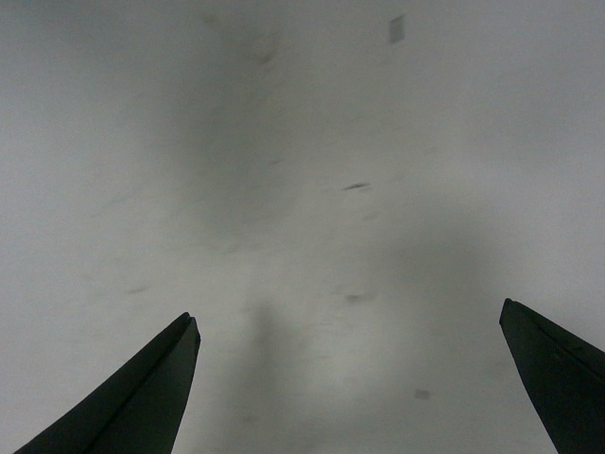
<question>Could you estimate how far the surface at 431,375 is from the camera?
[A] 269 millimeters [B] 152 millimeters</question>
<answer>[B] 152 millimeters</answer>
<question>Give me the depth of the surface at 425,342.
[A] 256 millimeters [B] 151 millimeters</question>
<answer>[B] 151 millimeters</answer>
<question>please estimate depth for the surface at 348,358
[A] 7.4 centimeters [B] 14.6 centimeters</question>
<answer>[B] 14.6 centimeters</answer>
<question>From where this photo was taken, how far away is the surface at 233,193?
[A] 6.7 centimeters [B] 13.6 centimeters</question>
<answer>[B] 13.6 centimeters</answer>
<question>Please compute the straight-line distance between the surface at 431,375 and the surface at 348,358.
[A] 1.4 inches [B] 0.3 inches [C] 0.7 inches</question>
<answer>[A] 1.4 inches</answer>
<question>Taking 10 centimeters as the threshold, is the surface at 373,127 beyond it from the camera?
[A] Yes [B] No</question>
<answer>[A] Yes</answer>
